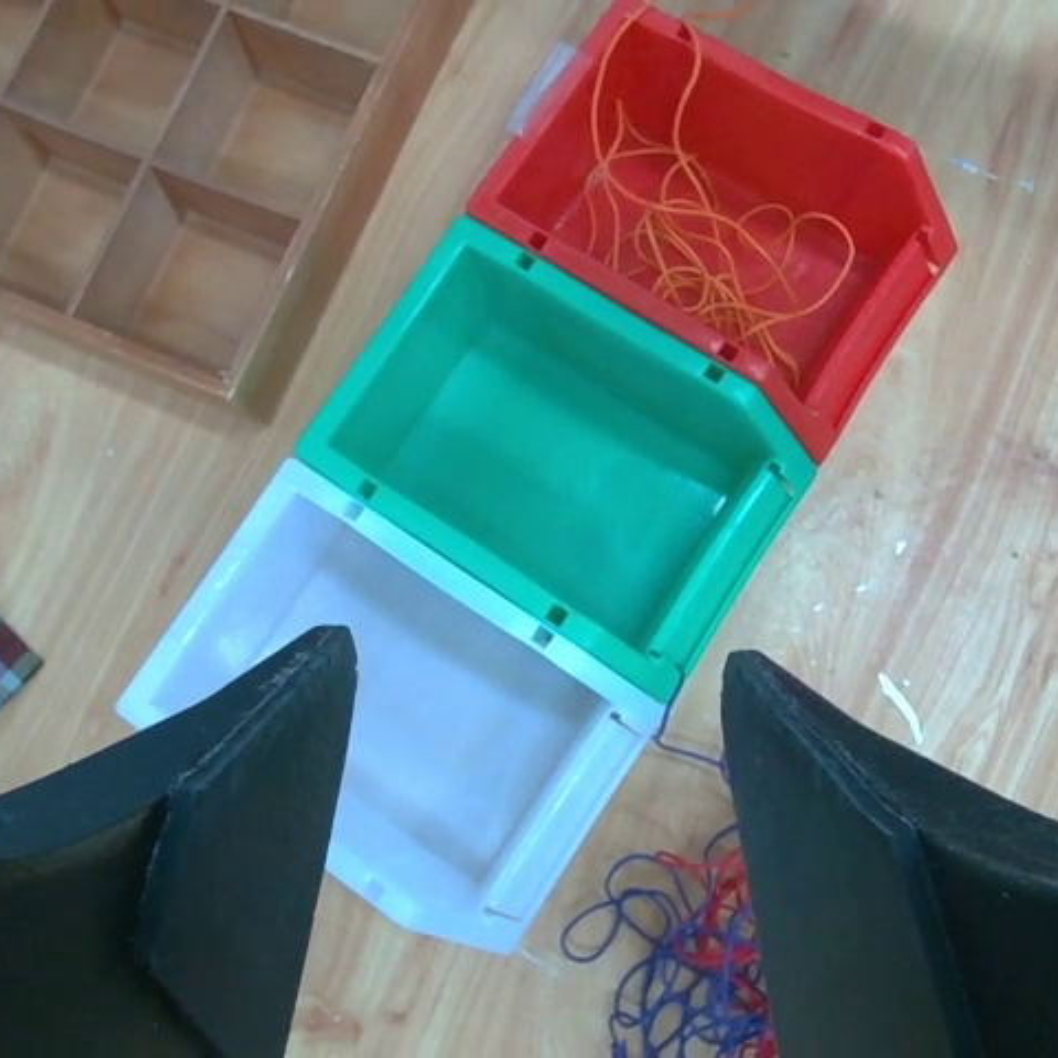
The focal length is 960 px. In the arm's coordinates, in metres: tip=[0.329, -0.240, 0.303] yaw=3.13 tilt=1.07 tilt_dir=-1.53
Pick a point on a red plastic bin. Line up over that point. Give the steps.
Red plastic bin: pixel (799, 153)
Going straight down, the gripper lands at: (600, 703)
Gap right in the image ≈ 0.085 m
Gap up in the image ≈ 0.237 m
Image right, in the arm's axes = (cos(yaw), sin(yaw)) = (cos(3.13), sin(3.13)) = (-1.000, 0.012)
Image up, in the arm's axes = (-sin(yaw), cos(yaw)) = (-0.012, -1.000)
Move = gap right × image right + gap up × image up = 0.085 × (-1.000, 0.012) + 0.237 × (-0.012, -1.000) = (-0.088, -0.236) m
Goal = tip + move = (0.329, -0.240) + (-0.088, -0.236) = (0.241, -0.476) m
Length of the move = √((-0.088)² + (-0.236)²) = 0.252 m
Lined up to begin with (within 0.02 m)? 0.252 ≥ 0.02, so no
